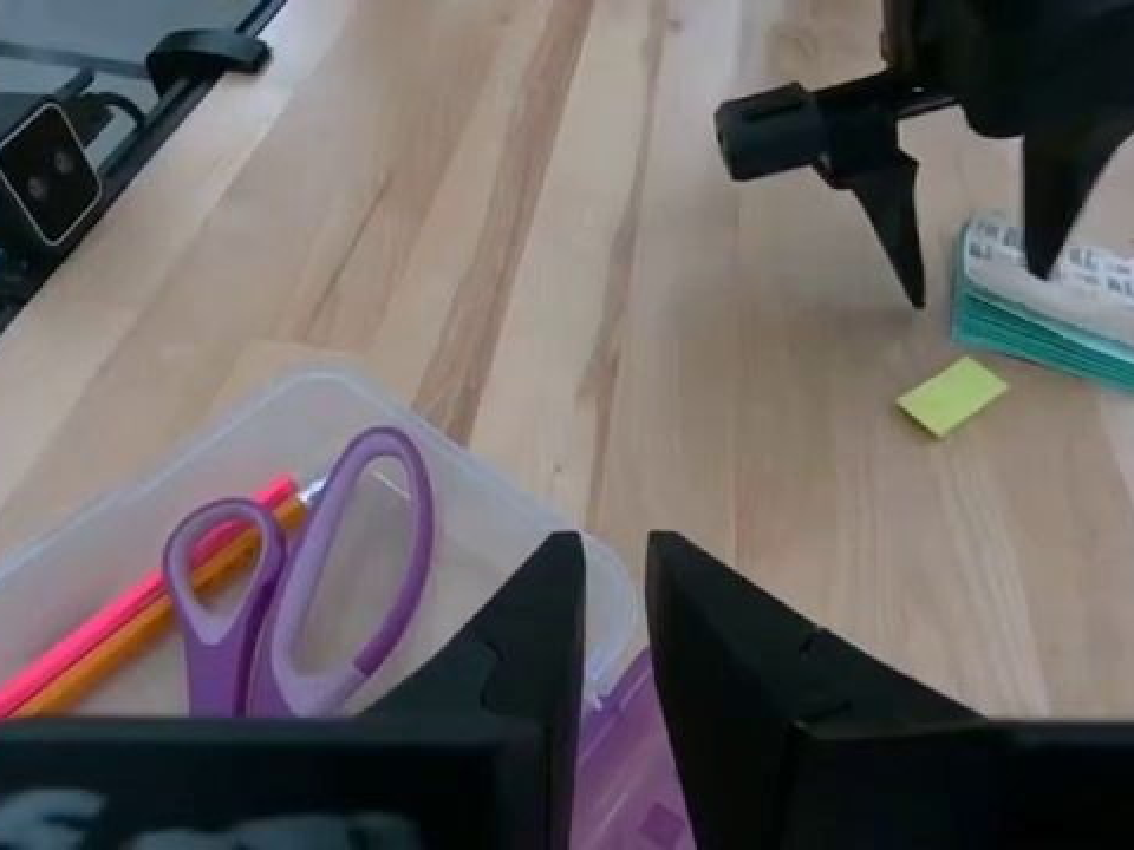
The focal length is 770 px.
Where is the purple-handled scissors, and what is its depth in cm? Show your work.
Location: (246, 683)
Endpoints: (176, 603), (429, 555)
Span in the image = sqrt((429 - 176)^2 + (603 - 555)^2) = 258 px
Actual span: about 7.1 cm
Depth = focal length * actual span / span in the image = 770 * 7.1 / 258 = 21.2 cm
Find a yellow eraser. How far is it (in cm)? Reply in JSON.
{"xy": [950, 397], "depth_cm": 28.4}
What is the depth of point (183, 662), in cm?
21.4
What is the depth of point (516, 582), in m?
0.09
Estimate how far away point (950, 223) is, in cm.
36.0
